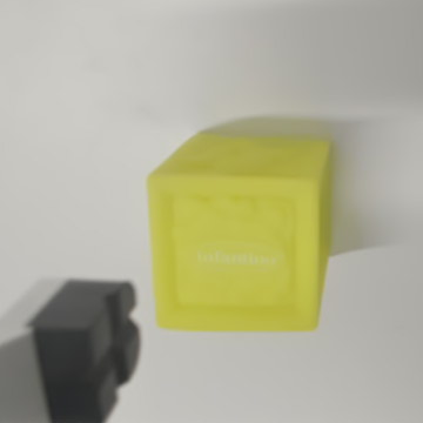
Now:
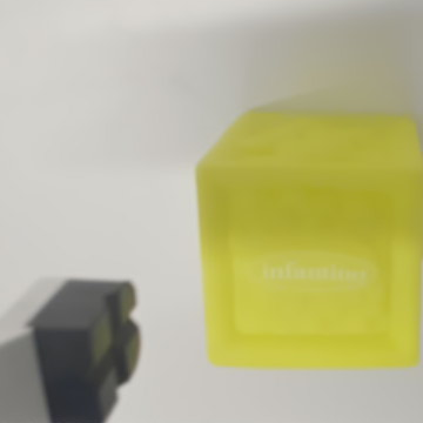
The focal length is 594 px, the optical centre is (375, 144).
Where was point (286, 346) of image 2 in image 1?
[215, 314]
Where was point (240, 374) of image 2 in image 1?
[192, 346]
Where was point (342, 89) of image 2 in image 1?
[273, 117]
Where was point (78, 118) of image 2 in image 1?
[62, 136]
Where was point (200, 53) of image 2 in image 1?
[160, 87]
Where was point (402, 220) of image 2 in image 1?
[303, 219]
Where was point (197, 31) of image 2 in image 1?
[158, 70]
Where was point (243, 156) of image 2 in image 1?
[186, 169]
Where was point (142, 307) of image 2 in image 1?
hidden
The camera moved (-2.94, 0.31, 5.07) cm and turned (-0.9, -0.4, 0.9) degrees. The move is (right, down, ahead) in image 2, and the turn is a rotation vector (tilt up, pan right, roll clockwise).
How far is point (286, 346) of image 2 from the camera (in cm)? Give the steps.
In image 1: (215, 314)
Lens distortion: small
Corrected for the turn = (215, 314) rotated by (0.9, 0.4, -0.9) degrees = (223, 306)
Disparity in x = 223 - 286 = -63 px
Pixels from centre = 223 - 375 = -152 px
Depth = (focal length × move right - pixels from centre × move ahead) / disparity = (594 × (-2.94) - (-152) × 5.07) / (-63) = (-1746.36 - (-770.64)) / (-63) = -975.72 / (-63) = 15.5 cm
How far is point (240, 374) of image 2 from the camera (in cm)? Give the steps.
In image 1: (192, 346)
Lens distortion: small
Corrected for the turn = (192, 346) rotated by (0.9, 0.4, -0.9) degrees = (201, 338)
Disparity in x = 201 - 240 = -39 px
Pixels from centre = 201 - 375 = -174 px
Depth = (focal length × move right - pixels from centre × move ahead) / disparity = (594 × (-2.94) - (-174) × 5.07) / (-39) = (-1746.36 - (-882.18)) / (-39) = -864.18 / (-39) = 22.2 cm
